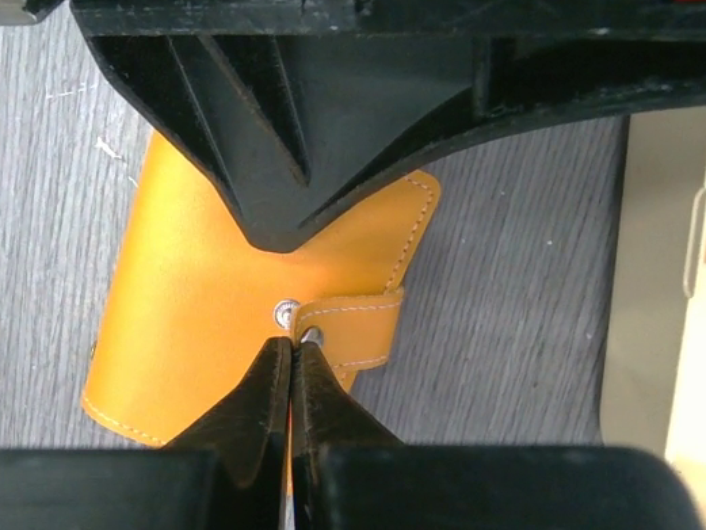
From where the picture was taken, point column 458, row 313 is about 18.4 centimetres away.
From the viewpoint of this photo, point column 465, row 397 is 19.0 centimetres away.
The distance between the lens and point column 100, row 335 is 16.5 centimetres.
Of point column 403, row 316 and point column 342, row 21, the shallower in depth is point column 342, row 21.
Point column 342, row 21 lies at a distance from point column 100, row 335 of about 13.0 centimetres.
